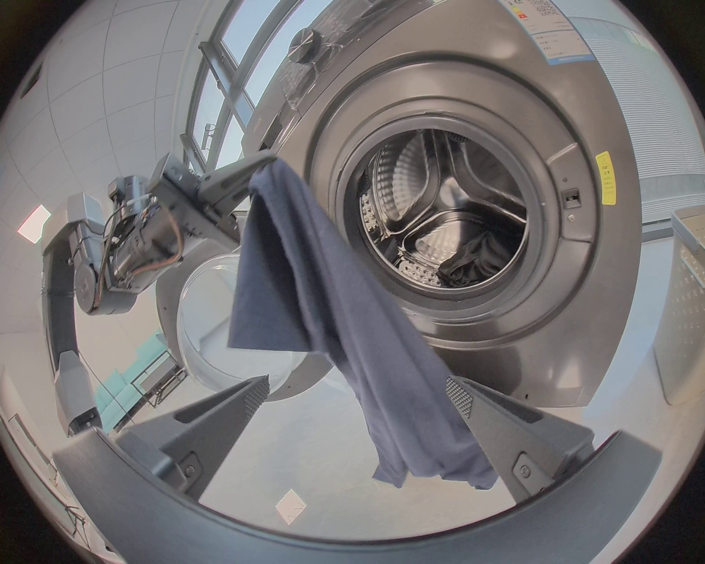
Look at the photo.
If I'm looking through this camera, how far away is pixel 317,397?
About 69.5 centimetres.
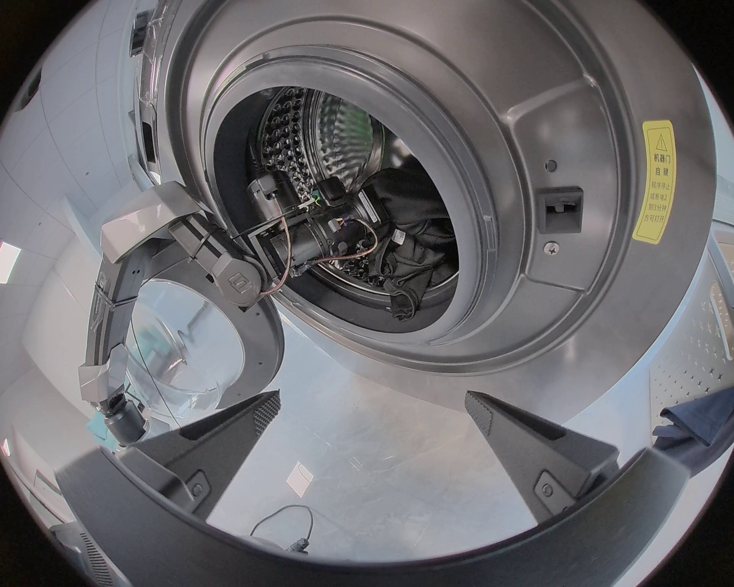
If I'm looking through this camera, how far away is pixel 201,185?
About 20.2 centimetres.
